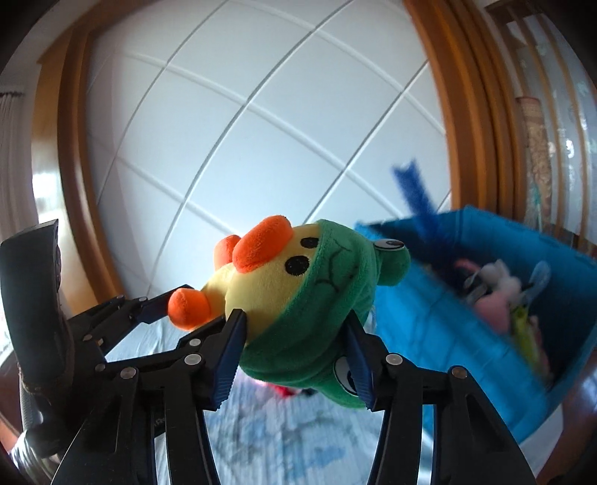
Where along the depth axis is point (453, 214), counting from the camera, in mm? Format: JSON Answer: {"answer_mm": 586}
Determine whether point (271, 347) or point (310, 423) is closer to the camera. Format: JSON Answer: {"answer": "point (271, 347)"}
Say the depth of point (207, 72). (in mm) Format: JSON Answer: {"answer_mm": 610}
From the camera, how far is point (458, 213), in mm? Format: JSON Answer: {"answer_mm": 586}
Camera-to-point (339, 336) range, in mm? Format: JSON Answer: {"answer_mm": 106}
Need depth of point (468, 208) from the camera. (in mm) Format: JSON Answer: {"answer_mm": 556}
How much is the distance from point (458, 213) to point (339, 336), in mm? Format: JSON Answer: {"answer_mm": 707}
